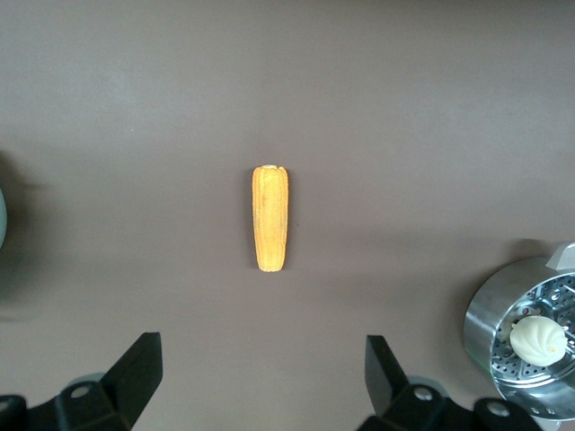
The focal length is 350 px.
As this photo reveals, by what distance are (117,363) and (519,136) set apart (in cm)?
59.9

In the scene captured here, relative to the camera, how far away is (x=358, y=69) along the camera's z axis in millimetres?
497

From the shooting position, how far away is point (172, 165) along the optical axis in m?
0.512

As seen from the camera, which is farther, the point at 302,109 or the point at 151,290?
the point at 151,290

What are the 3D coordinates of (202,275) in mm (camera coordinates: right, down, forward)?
(-136, 91, 544)

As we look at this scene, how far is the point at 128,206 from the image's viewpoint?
20.49 inches

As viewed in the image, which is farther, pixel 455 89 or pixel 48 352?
pixel 48 352

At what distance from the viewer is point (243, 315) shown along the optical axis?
55.9 centimetres

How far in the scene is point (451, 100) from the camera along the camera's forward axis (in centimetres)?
50.9

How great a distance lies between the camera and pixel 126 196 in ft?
1.698

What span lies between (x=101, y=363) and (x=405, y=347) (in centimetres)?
50.3

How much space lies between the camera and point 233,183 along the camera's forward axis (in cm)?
52.0

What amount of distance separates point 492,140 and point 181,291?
0.534m

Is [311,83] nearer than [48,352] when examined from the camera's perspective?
Yes

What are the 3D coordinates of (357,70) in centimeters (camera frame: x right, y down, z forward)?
(9.7, -21.0, 49.7)

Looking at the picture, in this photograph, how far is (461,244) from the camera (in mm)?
551

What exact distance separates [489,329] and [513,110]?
0.329 metres

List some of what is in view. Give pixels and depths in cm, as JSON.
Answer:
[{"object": "white bun", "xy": [539, 339], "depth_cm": 54.0}]
